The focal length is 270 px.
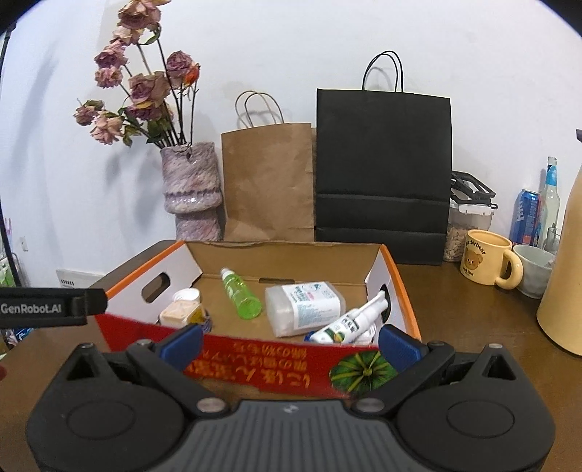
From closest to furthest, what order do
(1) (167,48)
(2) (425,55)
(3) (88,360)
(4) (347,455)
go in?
(4) (347,455) → (3) (88,360) → (2) (425,55) → (1) (167,48)

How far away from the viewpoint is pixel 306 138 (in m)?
0.50

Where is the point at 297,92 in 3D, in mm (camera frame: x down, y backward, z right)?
(-369, -504, 11)

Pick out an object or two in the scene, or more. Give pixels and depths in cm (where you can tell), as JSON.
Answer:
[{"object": "yellow bear mug", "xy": [487, 261], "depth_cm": 37.7}, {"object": "white nozzle bottle", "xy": [353, 320], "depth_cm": 26.0}, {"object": "black paper bag", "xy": [382, 174], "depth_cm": 44.4}, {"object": "white round lid", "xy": [187, 295]}, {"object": "green spray bottle", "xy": [240, 292], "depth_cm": 34.9}, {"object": "white label", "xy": [304, 305], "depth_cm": 29.1}]

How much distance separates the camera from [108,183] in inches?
26.95

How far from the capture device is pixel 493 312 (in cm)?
31.7

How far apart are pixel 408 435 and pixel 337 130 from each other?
1.565ft

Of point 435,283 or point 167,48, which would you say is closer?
point 435,283

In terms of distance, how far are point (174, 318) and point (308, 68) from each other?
1.804ft

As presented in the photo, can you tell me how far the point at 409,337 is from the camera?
0.368ft

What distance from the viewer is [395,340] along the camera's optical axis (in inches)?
4.47

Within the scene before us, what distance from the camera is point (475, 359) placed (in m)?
0.07

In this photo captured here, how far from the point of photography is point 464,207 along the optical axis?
16.77 inches

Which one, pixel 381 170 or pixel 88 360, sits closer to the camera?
pixel 88 360

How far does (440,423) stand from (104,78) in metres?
0.71

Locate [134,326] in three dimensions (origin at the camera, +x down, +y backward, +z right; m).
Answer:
(0.062, -0.223, -0.151)

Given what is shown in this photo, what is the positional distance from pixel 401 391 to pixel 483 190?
22.02 inches

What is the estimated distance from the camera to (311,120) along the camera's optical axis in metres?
0.53
